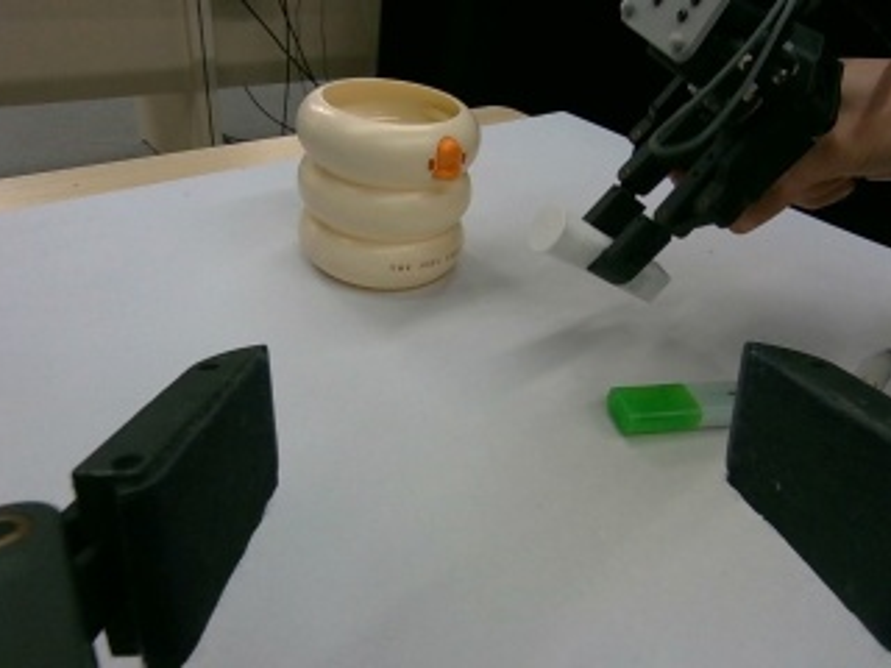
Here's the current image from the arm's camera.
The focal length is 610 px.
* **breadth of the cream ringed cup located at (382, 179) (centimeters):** 9.6
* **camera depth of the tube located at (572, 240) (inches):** 11.8
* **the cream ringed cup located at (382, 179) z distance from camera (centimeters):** 31.4
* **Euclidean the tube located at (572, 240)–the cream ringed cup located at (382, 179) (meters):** 0.102
